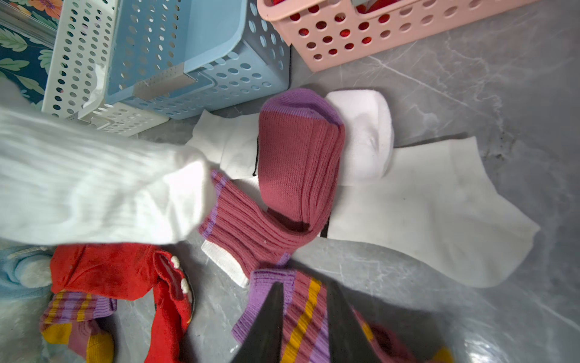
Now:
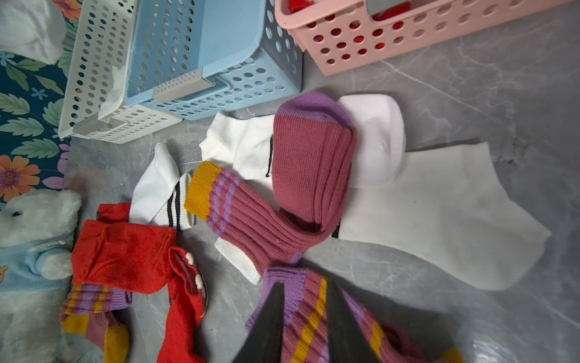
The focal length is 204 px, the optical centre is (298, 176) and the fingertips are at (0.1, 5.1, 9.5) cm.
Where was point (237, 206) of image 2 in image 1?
[224, 207]
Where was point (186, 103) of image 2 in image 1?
[170, 100]
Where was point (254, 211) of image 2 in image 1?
[241, 212]
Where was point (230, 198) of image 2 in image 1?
[216, 199]
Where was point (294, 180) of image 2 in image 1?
[281, 179]
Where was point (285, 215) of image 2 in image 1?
[272, 215]
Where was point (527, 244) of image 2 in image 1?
[516, 239]
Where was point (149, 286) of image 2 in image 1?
[132, 292]
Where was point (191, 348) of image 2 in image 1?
[177, 356]
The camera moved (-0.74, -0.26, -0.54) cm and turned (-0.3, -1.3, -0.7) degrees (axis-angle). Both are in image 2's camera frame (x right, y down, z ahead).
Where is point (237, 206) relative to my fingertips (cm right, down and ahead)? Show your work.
Match in image 1: (224, 207)
Lens distortion: small
Corrected for the turn = (224, 207) rotated by (0.3, 1.3, 0.7) degrees = (229, 205)
Shift in x = 229 - 237 = -8 px, too small to triangulate
Depth ≈ 23.0 cm
Right of the camera ≈ -6.9 cm
Down from the camera ≈ 3.2 cm
Offset = (right, down, depth) - fingertips = (-6.9, 3.2, 23.0) - (0.1, 5.1, 9.5) = (-7.0, -1.9, 13.5) cm
If I closed now, would that point be between the fingertips? no
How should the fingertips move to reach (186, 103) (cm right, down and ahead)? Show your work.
Match in image 1: (170, 100)
Lens distortion: small
Corrected for the turn = (170, 100) rotated by (0.3, 1.3, 0.7) degrees = (177, 98)
Shift in x = 177 - 186 = -9 px, too small to triangulate
Depth ≈ 24.8 cm
Right of the camera ≈ -13.8 cm
Down from the camera ≈ -8.4 cm
Offset = (right, down, depth) - fingertips = (-13.8, -8.4, 24.8) - (0.1, 5.1, 9.5) = (-13.9, -13.5, 15.3) cm
If I closed now, would that point be between the fingertips? no
